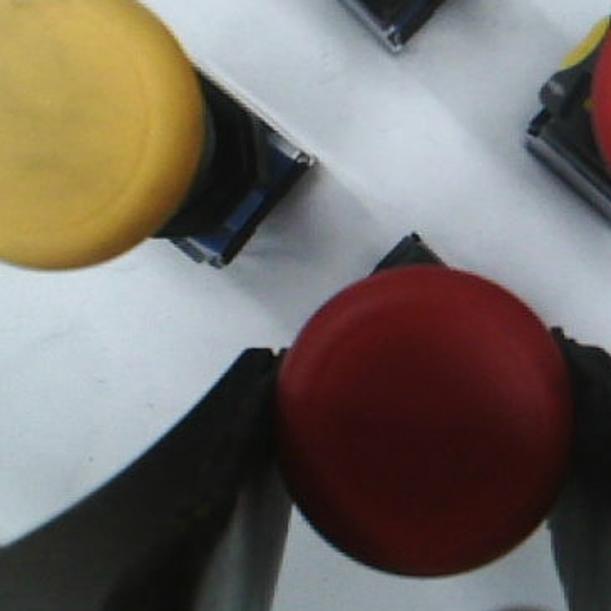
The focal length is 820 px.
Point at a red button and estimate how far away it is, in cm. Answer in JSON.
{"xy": [424, 389], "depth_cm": 10.3}
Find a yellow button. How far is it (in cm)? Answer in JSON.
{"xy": [56, 121], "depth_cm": 10.3}
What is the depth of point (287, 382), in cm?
10.7
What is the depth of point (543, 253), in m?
0.175
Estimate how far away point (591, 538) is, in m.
0.103
